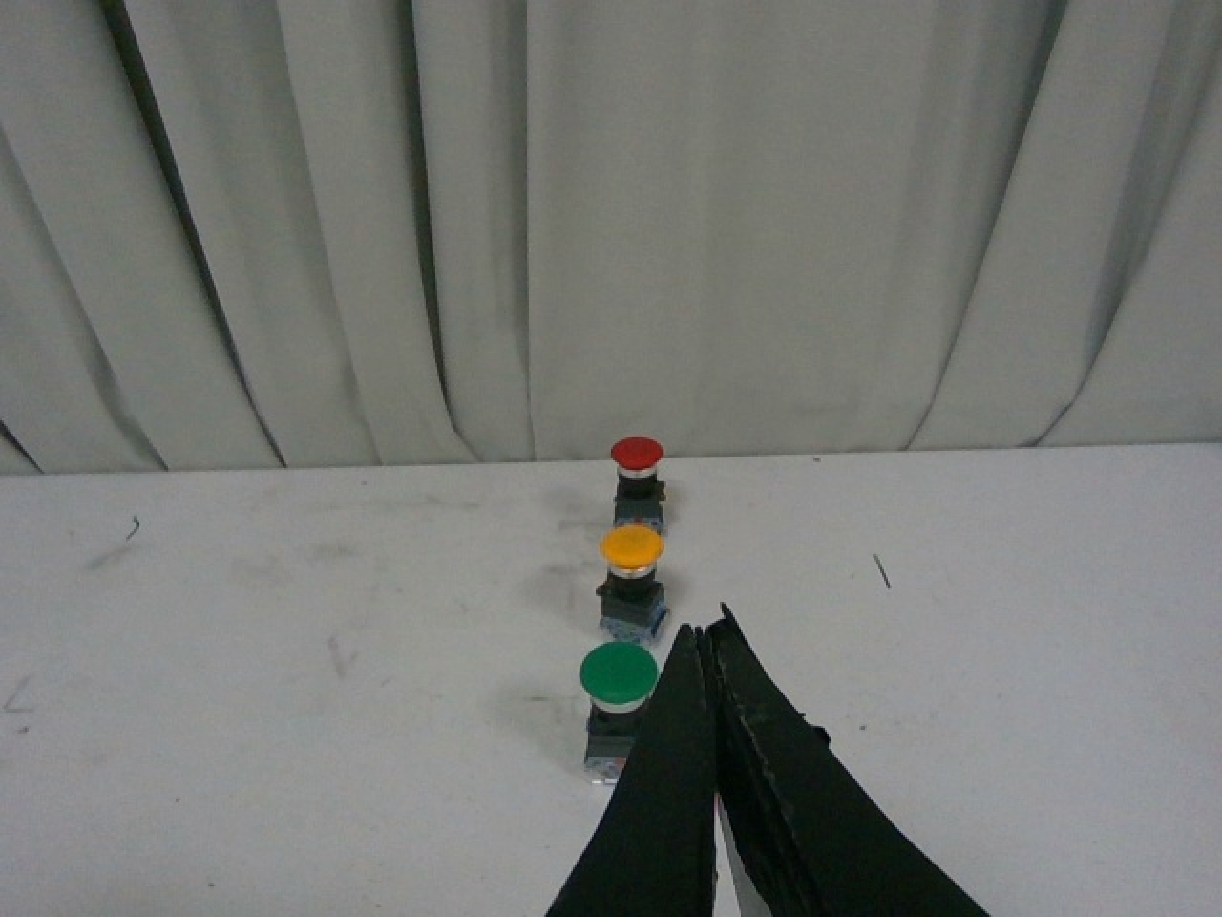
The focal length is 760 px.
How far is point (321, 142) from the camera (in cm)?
49.9
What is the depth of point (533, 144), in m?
0.50
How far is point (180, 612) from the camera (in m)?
0.53
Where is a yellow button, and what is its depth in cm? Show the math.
Position in the image: (631, 545)
Opposite edges: (602, 546), (663, 546)
Apparent size = 663 - 602 = 61 px
Physical size ≈ 3.7 cm
Depth = focal length · physical size / apparent size = 760 · 3.7 / 61 = 46.1 cm
